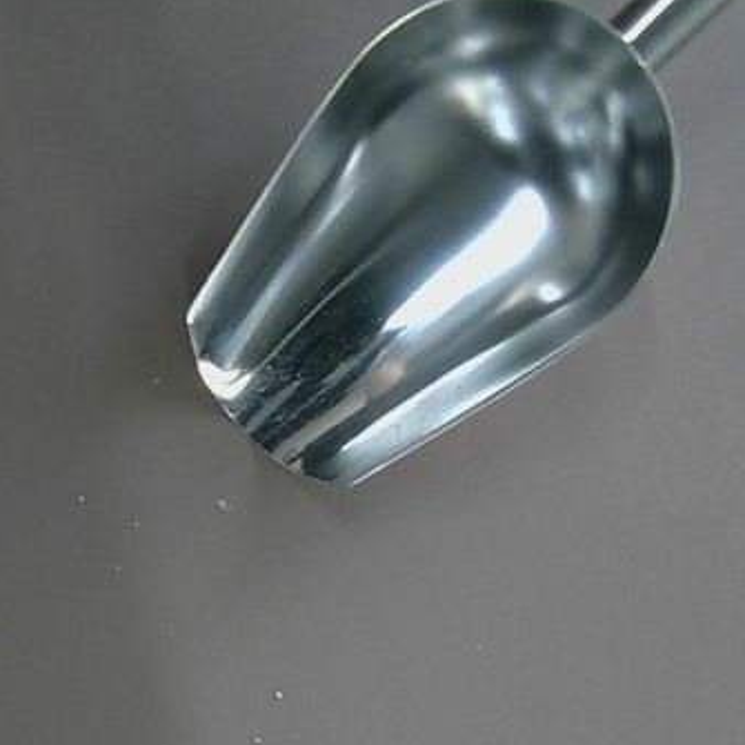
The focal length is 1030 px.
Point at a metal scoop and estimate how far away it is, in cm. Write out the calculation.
Position in the image: (448, 227)
Opposite edges: (330, 94), (621, 299)
Span in the image = √((621 − 330)² + (299 − 94)²) = 356 px
Real span ≈ 9.6 cm
Distance from the camera = focal length × real span / span in the image = 1030 × 9.6 / 356 = 27.8 cm
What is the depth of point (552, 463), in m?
0.317
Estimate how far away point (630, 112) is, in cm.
27.2
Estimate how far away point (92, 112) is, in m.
0.307
